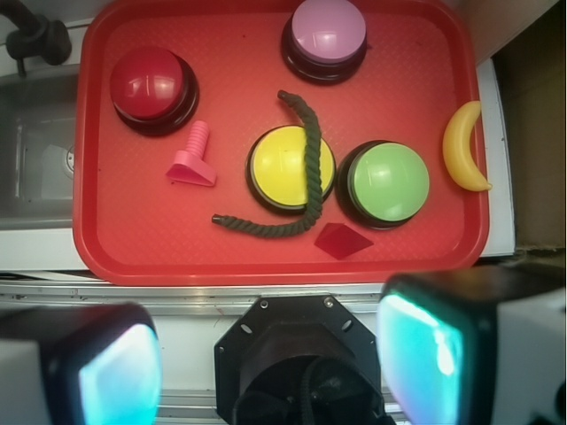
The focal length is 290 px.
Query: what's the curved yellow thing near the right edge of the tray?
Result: a toy banana
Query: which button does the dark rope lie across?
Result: the yellow one
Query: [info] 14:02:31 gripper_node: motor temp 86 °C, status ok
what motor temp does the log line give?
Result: 86 °C
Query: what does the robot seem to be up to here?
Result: it seems to be getting ready to handle or press the things on the tray.
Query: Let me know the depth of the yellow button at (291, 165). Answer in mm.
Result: 254 mm.
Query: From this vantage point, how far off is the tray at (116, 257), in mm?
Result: 285 mm.
